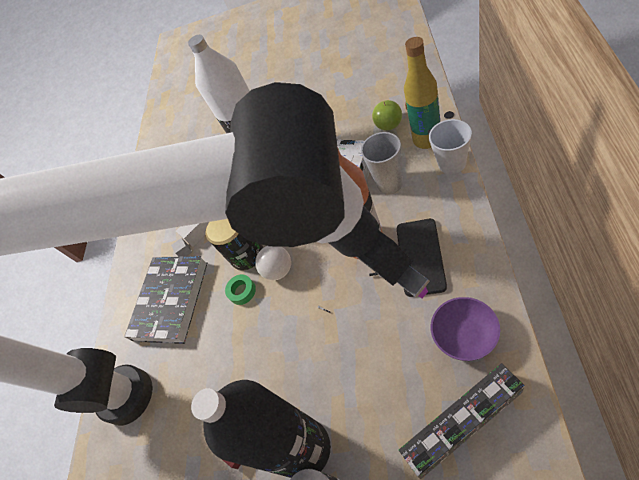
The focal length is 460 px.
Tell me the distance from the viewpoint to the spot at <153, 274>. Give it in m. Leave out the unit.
0.94
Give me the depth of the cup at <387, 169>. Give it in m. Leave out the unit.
0.83
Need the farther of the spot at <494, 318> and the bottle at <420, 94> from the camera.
bottle at <420, 94>
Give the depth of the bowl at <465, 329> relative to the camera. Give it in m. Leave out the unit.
0.73
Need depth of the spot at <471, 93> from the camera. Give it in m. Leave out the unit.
1.89
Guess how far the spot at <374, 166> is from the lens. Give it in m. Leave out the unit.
0.83
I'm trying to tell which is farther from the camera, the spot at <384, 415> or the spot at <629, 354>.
spot at <629, 354>
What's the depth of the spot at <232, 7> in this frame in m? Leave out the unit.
1.88
